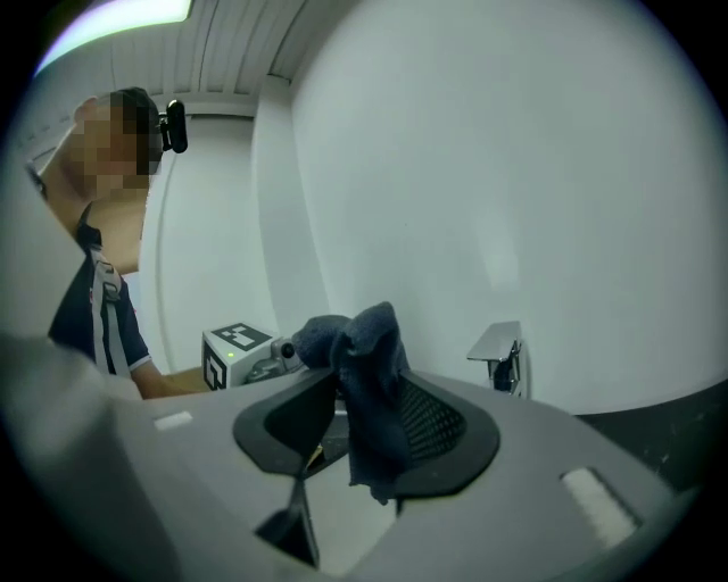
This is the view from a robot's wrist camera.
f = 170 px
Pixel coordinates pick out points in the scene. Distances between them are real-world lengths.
**Kindly provide the distance between the spot at <246, 191> and the spot at <407, 172>.**
In the real scene, the spot at <246, 191> and the spot at <407, 172> are separated by 1.036 metres, point to point.

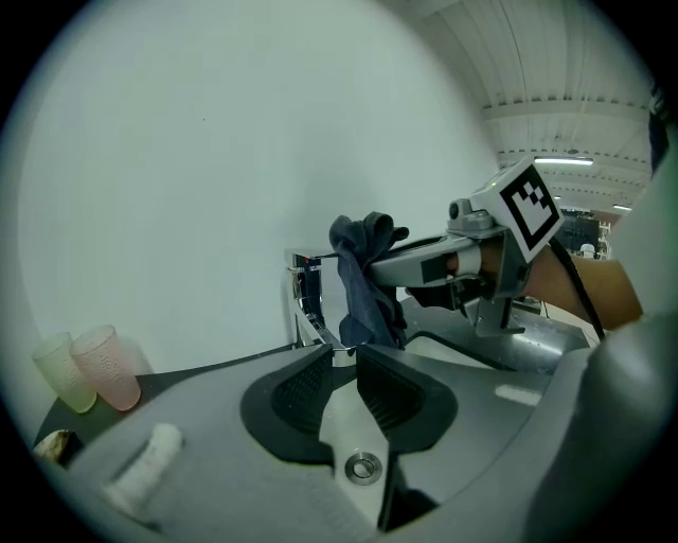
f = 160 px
**Kindly provide the distance between the spot at <271, 292> and the spot at <206, 212>.**
In the real scene, the spot at <271, 292> and the spot at <206, 212> are separated by 0.155 metres, point to point.

